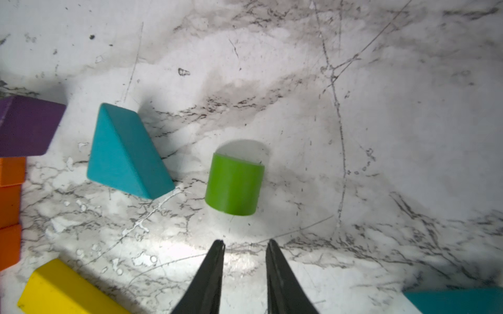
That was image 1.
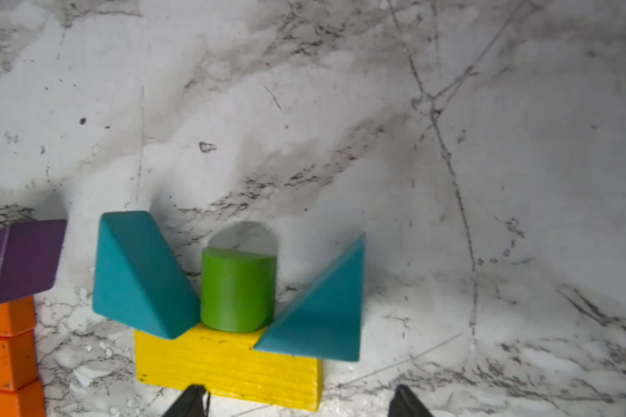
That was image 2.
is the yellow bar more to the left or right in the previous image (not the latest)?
left
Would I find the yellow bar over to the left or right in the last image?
left
